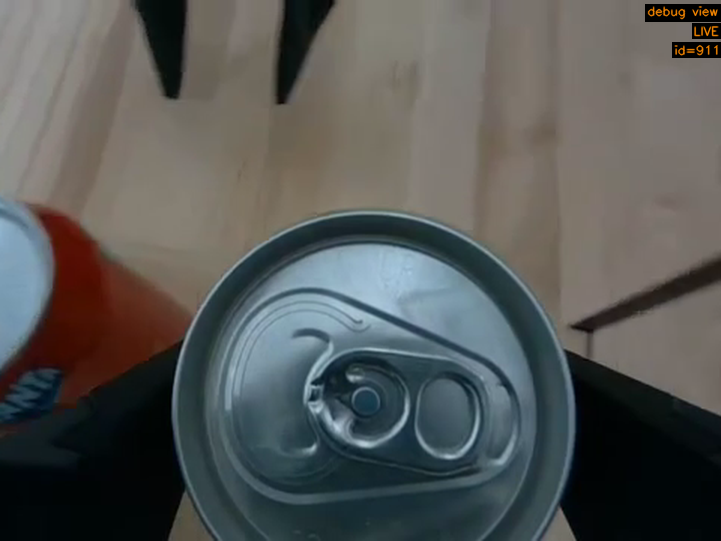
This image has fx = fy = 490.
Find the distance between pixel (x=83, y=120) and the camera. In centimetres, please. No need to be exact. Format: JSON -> {"result_cm": 32}
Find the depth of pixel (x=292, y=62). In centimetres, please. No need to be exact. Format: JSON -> {"result_cm": 25}
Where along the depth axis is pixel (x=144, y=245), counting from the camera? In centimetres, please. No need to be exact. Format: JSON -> {"result_cm": 29}
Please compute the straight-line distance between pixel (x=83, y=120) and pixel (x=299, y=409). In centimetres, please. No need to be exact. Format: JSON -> {"result_cm": 33}
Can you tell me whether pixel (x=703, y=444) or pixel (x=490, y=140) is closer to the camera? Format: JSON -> {"result": "pixel (x=703, y=444)"}
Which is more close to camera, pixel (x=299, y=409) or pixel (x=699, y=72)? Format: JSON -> {"result": "pixel (x=299, y=409)"}
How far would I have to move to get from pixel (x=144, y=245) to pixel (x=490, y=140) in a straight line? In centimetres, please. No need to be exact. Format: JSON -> {"result_cm": 23}
